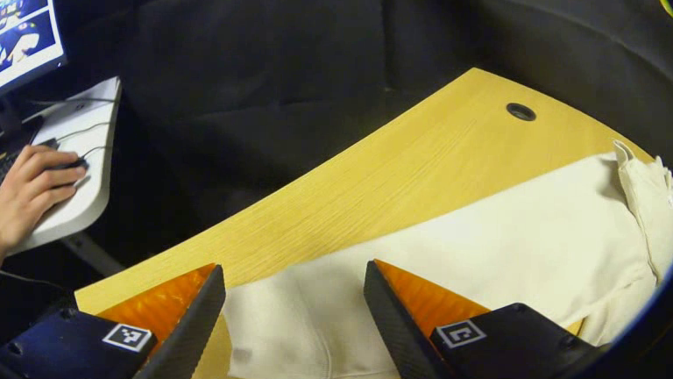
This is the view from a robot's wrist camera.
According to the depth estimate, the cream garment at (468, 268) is 19.6 cm from the camera.
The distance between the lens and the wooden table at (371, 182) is 27.8 cm.
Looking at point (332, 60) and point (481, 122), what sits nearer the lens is point (481, 122).
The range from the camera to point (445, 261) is 20.4 cm.
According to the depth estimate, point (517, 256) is 19.7 cm from the camera.
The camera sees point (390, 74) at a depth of 68.4 cm.
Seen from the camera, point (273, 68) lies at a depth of 60.6 cm.
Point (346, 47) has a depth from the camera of 60.5 cm.
